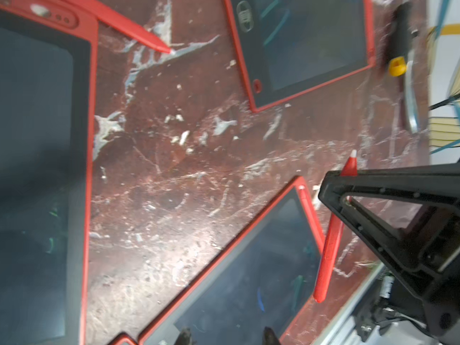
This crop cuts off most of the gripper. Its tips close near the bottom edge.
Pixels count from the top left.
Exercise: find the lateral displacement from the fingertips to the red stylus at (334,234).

Right: 7.5cm.

